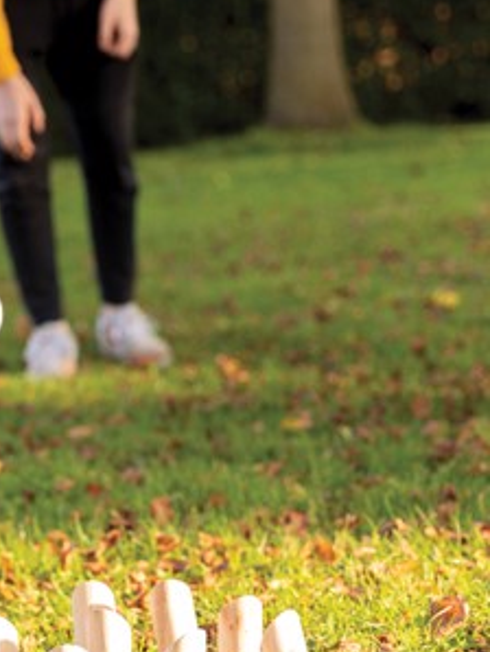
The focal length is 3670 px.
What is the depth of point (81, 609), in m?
5.651
